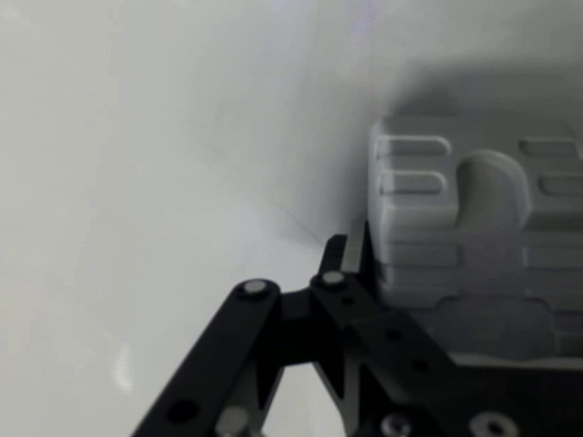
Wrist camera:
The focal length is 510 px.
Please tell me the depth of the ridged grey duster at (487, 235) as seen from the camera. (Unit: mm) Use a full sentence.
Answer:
The depth of the ridged grey duster at (487, 235) is 127 mm.
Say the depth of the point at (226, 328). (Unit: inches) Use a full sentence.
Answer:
In this image, the depth of the point at (226, 328) is roughly 4.4 in.
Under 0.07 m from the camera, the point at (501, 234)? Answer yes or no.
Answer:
No.
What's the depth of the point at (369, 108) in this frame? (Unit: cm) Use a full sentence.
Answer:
Along the camera's viewing axis, the point at (369, 108) is 15.9 cm out.
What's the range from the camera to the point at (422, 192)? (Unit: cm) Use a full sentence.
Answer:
Relative to the camera, the point at (422, 192) sits at a depth of 12.7 cm.
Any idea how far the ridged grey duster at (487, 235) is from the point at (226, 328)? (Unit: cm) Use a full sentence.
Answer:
The actual distance between the ridged grey duster at (487, 235) and the point at (226, 328) is close to 6.9 cm.
